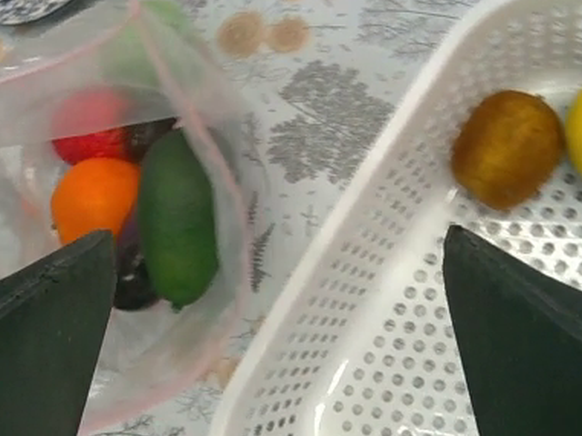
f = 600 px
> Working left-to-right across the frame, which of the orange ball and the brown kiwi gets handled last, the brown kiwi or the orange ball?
the brown kiwi
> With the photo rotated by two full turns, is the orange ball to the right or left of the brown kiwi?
left
